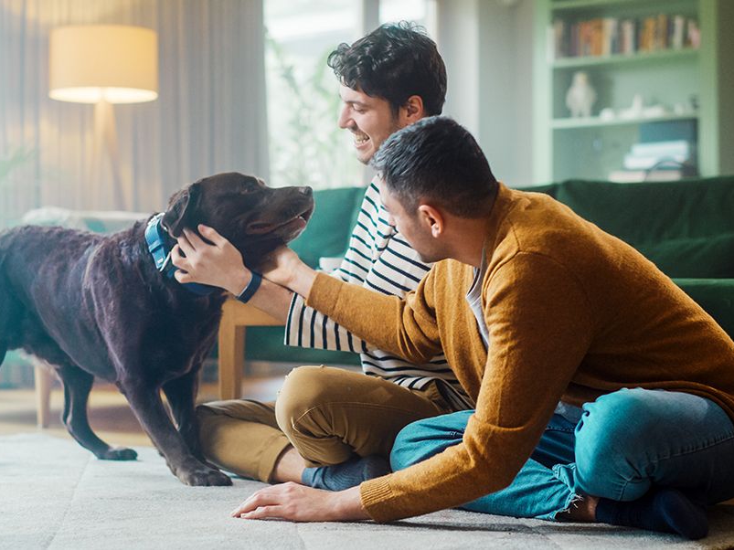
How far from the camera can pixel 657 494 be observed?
145 centimetres

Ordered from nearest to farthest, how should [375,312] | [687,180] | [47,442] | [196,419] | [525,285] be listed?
[525,285], [375,312], [196,419], [47,442], [687,180]

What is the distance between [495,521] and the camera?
1575mm

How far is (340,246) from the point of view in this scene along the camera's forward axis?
3.44m

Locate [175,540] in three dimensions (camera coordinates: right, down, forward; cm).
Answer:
(-28, 39, 138)

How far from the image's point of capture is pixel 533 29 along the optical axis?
19.2ft

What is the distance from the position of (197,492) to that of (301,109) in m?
4.11

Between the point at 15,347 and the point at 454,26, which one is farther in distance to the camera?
the point at 454,26

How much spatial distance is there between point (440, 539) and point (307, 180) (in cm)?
439

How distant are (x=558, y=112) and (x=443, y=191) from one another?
4393 millimetres

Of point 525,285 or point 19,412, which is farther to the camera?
point 19,412

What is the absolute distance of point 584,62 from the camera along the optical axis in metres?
5.38

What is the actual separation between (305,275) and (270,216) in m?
0.14

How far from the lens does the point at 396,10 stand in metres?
5.94

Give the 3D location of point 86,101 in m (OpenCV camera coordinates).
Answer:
(-1.33, -0.82, 4.49)

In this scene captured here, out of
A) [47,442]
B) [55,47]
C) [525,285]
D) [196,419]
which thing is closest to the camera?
[525,285]

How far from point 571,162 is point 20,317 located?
411 cm

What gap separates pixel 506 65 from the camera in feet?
19.7

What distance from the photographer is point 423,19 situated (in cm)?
604

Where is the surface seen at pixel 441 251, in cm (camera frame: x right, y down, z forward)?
(11, -3, 140)

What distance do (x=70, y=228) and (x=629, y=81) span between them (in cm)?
416

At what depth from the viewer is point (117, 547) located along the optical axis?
133cm

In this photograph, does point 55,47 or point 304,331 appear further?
point 55,47
